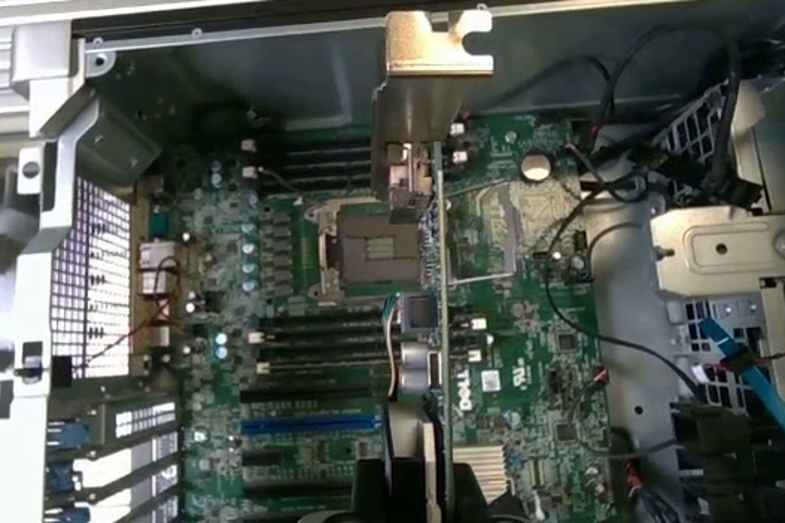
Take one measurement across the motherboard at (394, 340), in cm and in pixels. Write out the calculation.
Physical span: about 28.2 cm
Edges: (154, 358), (565, 328)
Span in pixels = sqrt((565 - 154)^2 + (358 - 328)^2) = 412 px
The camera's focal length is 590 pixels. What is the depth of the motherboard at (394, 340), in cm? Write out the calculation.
Depth = focal length * physical span / span in pixels = 590 * 28.2 / 412 = 40.4 cm
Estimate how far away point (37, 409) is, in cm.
25.7
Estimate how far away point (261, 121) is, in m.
0.413
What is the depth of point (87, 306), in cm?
32.2
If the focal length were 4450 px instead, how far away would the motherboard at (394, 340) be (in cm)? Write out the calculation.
Depth = focal length * physical span / span in pixels = 4450 * 28.2 / 412 = 304.6 cm
